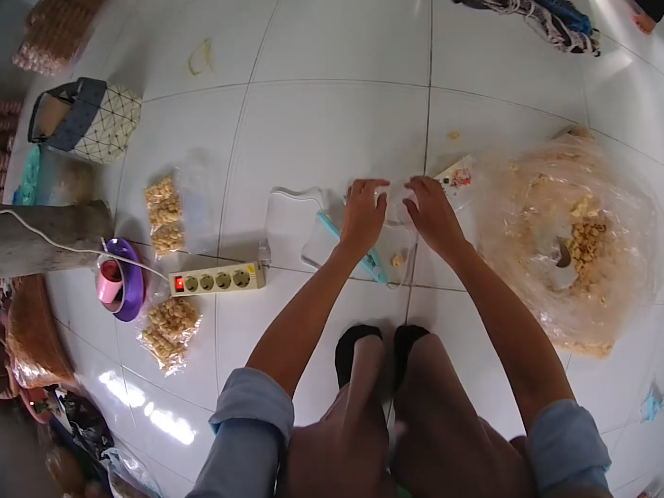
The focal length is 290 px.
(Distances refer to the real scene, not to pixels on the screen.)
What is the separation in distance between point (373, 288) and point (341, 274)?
169mm

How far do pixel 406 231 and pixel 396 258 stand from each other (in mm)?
53

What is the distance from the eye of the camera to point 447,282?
50.2cm

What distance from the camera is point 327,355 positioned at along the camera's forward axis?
1.729ft

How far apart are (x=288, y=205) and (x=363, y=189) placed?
172 mm

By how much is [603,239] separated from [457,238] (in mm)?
372

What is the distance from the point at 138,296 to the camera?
613 mm

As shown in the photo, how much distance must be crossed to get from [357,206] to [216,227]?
0.327 m

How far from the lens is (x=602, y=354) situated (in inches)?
16.05

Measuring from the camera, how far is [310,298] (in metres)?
0.340

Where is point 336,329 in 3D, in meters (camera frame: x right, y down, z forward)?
(0.007, 0.153, 0.536)

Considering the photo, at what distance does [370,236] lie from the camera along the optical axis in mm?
411

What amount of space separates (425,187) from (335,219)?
0.598 ft

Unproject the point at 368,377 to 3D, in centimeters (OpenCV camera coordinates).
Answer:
(4.3, 16.2, 34.0)

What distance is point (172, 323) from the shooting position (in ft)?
1.849

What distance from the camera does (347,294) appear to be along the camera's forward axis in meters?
0.535

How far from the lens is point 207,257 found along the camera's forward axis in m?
0.592

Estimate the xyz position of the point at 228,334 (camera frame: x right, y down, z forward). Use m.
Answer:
(-0.229, 0.186, 0.594)
